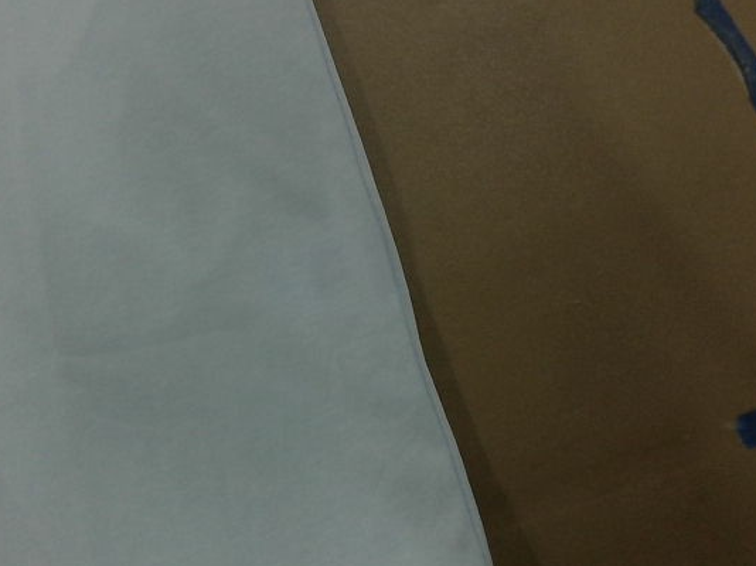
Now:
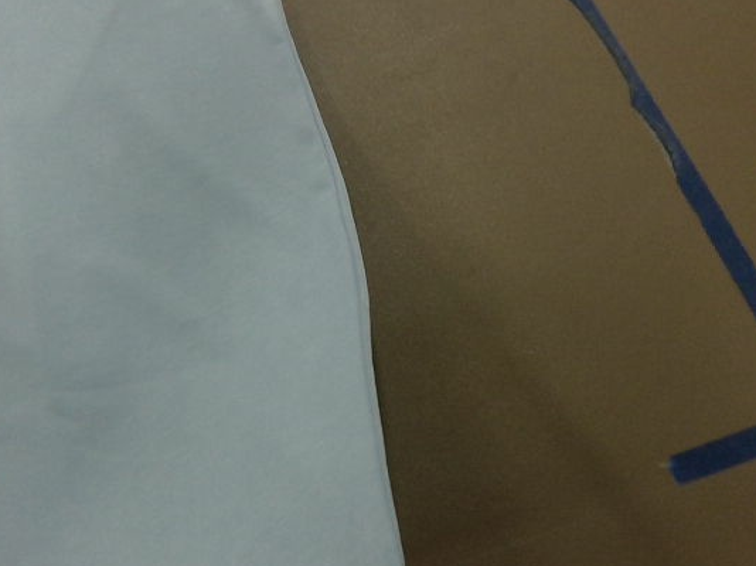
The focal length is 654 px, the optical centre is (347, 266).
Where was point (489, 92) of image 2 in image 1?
[527, 10]
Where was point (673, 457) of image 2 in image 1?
[740, 417]
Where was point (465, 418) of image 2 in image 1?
[502, 376]
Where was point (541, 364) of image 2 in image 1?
[589, 315]
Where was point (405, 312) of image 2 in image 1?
[435, 261]
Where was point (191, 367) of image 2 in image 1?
[209, 327]
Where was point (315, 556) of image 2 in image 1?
[341, 526]
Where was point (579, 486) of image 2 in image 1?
[634, 450]
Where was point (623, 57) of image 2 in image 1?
out of view
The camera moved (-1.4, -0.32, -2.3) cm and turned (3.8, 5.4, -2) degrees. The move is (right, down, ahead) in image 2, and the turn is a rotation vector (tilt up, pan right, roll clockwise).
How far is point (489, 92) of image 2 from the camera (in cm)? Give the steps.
Match in image 1: (527, 10)
Lens distortion: small
Corrected for the turn = (527, 10) rotated by (-3.8, -5.4, 2) degrees = (467, 69)
Disparity in y = 69 - 92 = -23 px
Pixels from centre = 69 - 266 = -197 px
Depth = (focal length · move down - pixels from centre · move ahead) / disparity = (654 · (-0.32) - (-197) · (-2.3)) / (-23) = (-209.28 - 453.1) / (-23) = -662.38 / (-23) = 28.8 cm
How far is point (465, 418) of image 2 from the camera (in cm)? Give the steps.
Match in image 1: (502, 376)
Lens distortion: small
Corrected for the turn = (502, 376) rotated by (-3.8, -5.4, 2) degrees = (435, 423)
Disparity in x = 435 - 465 = -30 px
Pixels from centre = 435 - 347 = 88 px
Depth = (focal length · move right - pixels from centre · move ahead) / disparity = (654 · (-1.4) - 88 · (-2.3)) / (-30) = (-915.6 - (-202.4)) / (-30) = -713.2 / (-30) = 23.8 cm
